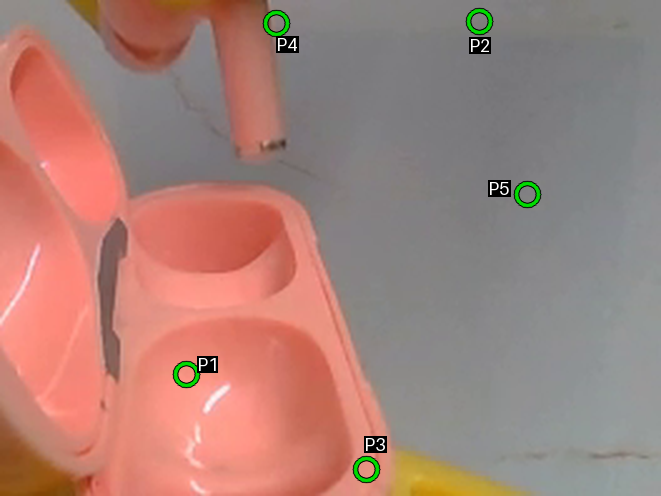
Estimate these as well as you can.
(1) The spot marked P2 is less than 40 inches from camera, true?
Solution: Yes.
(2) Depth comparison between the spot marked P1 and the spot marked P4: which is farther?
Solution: The spot marked P4.
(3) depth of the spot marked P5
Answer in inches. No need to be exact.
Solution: 14 inches.
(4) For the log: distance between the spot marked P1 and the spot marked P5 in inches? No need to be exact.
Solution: 11 inches.
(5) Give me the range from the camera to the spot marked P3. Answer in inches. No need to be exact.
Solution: 3 inches.
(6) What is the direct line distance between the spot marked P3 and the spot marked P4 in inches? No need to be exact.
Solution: 17 inches.
